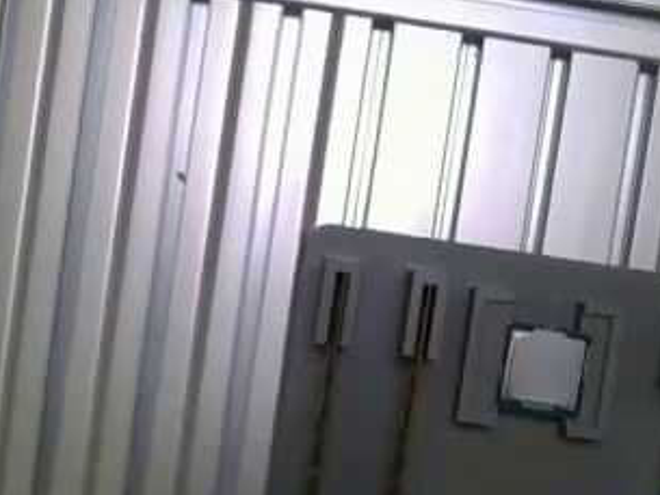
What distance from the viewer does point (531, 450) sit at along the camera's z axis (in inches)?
14.36

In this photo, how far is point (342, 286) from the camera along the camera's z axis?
13.81 inches

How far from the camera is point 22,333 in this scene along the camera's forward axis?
371 mm

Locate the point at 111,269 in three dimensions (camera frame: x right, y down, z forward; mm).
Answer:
(-95, 10, 374)

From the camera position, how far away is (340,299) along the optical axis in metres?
0.35

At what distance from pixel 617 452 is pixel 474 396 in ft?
0.23

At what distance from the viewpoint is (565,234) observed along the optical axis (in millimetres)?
375

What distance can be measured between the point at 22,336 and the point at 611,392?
0.835 ft

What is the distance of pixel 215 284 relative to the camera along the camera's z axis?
37.3 cm

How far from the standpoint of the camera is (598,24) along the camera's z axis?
1.244 ft

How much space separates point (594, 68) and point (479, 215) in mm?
82

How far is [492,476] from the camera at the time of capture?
36.4cm

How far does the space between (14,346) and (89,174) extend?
0.269 feet

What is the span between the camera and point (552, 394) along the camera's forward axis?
0.35 meters

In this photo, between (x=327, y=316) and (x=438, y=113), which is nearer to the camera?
(x=327, y=316)

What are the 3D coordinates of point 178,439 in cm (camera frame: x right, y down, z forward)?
(-6.6, 8.5, 37.0)

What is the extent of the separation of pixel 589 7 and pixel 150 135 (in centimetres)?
19.9

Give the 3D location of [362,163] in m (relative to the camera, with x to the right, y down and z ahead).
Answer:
(0.014, -0.036, 0.376)

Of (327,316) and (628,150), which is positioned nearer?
(327,316)

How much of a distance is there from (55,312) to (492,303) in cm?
18.8
